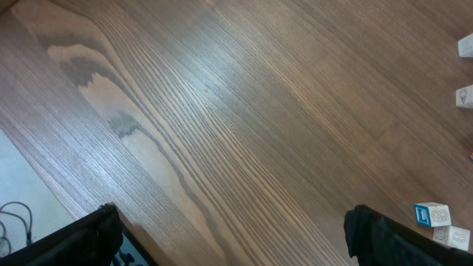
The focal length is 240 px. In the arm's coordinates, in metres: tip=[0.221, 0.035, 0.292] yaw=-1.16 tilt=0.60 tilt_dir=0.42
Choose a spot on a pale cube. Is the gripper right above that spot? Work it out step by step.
Pale cube: pixel (451, 236)
Spot straight below the gripper: (237, 180)
Offset right in the picture ≈ 0.320 m
Offset up in the picture ≈ -0.078 m
Picture right, in the arm's axes = (cos(yaw), sin(yaw)) = (cos(-1.16), sin(-1.16)) = (0.399, -0.917)
Picture up, in the arm's axes = (-sin(yaw), cos(yaw)) = (0.917, 0.399)
Move = offset right × picture right + offset up × picture up = 0.320 × (0.399, -0.917) + (-0.078) × (0.917, 0.399) = (0.056, -0.325) m
Goal = tip + move = (0.221, 0.035) + (0.056, -0.325) = (0.277, -0.290) m
Length of the move = √(0.056² + (-0.325)²) = 0.330 m
Lined up (within 0.02 m)? 0.330 ≥ 0.02, so no
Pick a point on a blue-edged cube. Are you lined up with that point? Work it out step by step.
Blue-edged cube: pixel (432, 213)
Spot straight below the gripper: (237, 180)
Offset right in the picture ≈ 0.296 m
Offset up in the picture ≈ -0.045 m
Picture right, in the arm's axes = (cos(yaw), sin(yaw)) = (cos(-1.16), sin(-1.16)) = (0.399, -0.917)
Picture up, in the arm's axes = (-sin(yaw), cos(yaw)) = (0.917, 0.399)
Move = offset right × picture right + offset up × picture up = 0.296 × (0.399, -0.917) + (-0.045) × (0.917, 0.399) = (0.077, -0.289) m
Goal = tip + move = (0.221, 0.035) + (0.077, -0.289) = (0.298, -0.254) m
Length of the move = √(0.077² + (-0.289)²) = 0.299 m
Lined up (within 0.02 m)? 0.299 ≥ 0.02, so no
